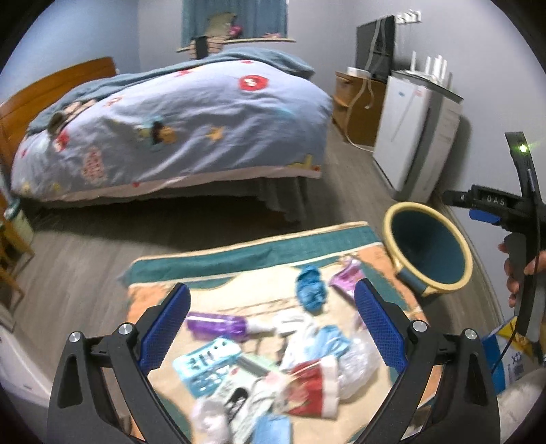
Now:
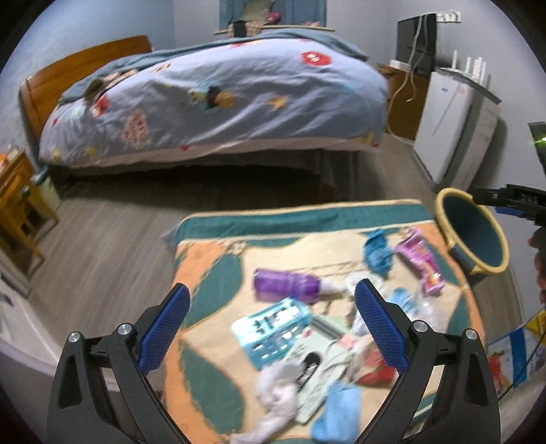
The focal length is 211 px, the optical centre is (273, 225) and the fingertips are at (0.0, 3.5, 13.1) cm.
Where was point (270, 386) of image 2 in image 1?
[200, 416]
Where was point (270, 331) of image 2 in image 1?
[205, 367]
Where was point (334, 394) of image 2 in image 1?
[264, 424]
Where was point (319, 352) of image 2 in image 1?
[246, 388]
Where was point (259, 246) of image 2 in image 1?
[194, 287]
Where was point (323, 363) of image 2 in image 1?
[250, 397]
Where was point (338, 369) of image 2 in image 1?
[265, 402]
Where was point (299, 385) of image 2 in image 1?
[230, 415]
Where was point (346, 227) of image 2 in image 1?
[279, 263]
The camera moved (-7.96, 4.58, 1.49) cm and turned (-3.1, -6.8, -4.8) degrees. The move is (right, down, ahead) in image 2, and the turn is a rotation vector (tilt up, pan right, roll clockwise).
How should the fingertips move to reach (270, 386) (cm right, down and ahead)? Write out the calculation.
Match in image 1: (200, 416)
Lens distortion: too large to triangulate
Estimated depth ≈ 17.9 cm
Right of the camera ≈ -0.2 cm
Down from the camera ≈ 17.5 cm
From the fingertips = (right, down, depth) - fingertips = (-0.2, 17.5, 17.9) - (0.0, 3.5, 13.1) = (-0.2, 14.0, 4.8) cm
Between the fingers? no
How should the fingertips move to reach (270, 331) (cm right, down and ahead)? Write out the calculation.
Match in image 1: (205, 367)
Lens distortion: too large to triangulate
Estimated depth ≈ 24.0 cm
Right of the camera ≈ -0.3 cm
Down from the camera ≈ 13.2 cm
From the fingertips = (right, down, depth) - fingertips = (-0.3, 13.2, 24.0) - (0.0, 3.5, 13.1) = (-0.3, 9.7, 10.9) cm
Between the fingers? no
